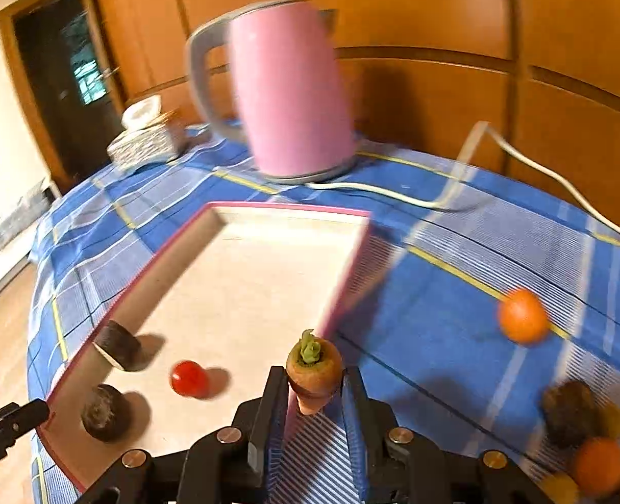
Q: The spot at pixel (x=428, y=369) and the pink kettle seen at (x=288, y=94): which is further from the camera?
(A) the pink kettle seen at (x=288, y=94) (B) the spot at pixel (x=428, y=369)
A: A
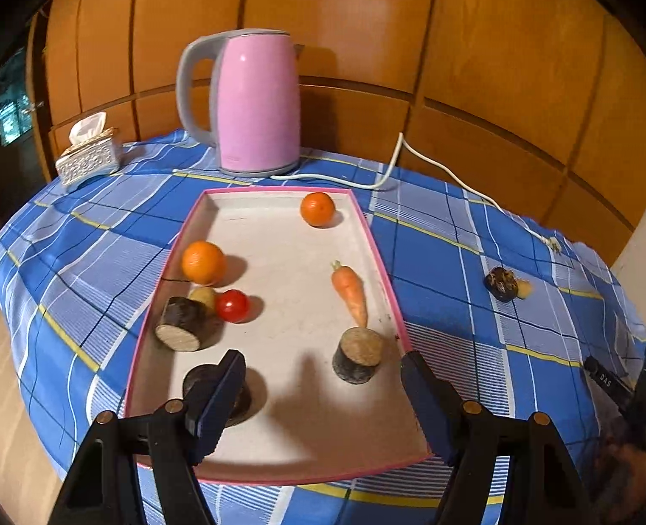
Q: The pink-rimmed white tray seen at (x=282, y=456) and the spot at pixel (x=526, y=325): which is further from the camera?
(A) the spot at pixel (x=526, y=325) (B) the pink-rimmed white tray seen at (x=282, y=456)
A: A
